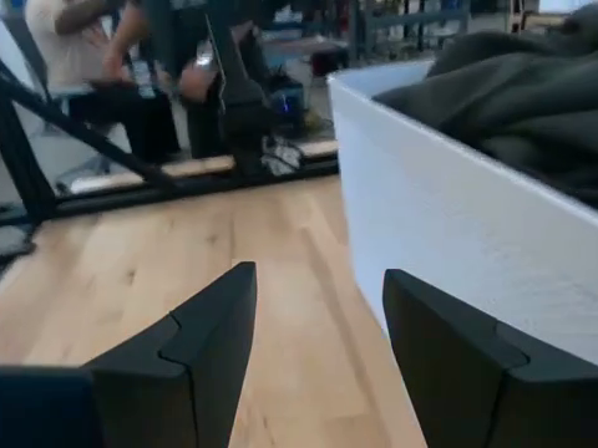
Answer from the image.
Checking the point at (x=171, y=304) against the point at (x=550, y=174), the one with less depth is the point at (x=550, y=174).
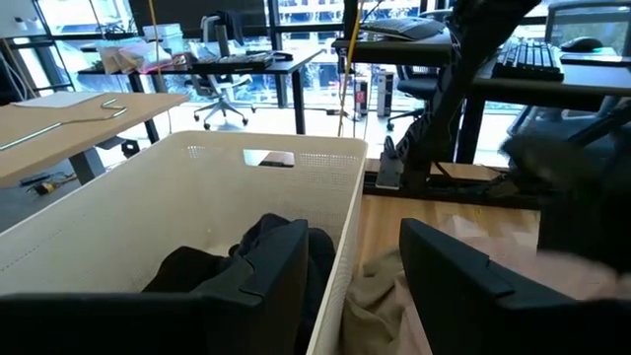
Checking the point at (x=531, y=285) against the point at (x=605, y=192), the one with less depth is the point at (x=531, y=285).
